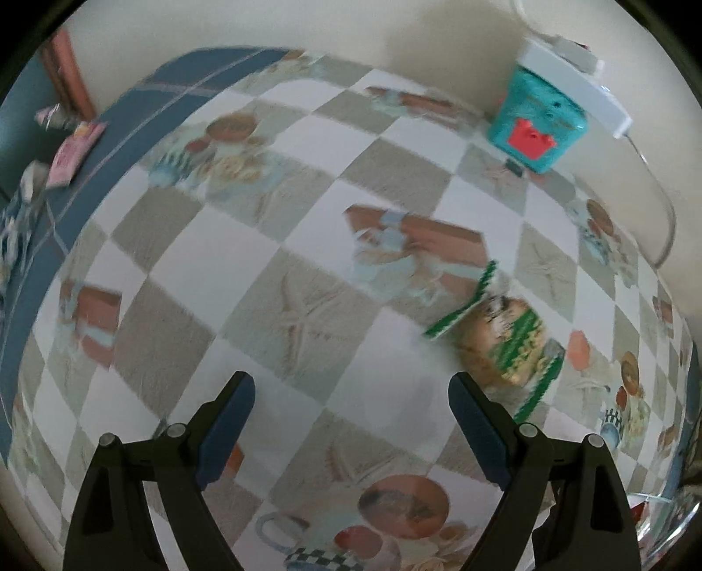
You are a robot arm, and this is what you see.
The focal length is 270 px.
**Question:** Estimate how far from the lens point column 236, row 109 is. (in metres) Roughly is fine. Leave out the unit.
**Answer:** 0.19

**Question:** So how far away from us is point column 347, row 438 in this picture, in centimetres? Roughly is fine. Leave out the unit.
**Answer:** 12

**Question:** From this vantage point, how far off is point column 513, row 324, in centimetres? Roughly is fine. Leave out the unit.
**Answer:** 12

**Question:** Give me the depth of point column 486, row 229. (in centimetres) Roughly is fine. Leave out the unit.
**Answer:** 16

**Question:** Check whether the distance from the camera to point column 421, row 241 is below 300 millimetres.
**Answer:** yep

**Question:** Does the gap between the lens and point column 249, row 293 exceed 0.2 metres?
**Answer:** nope

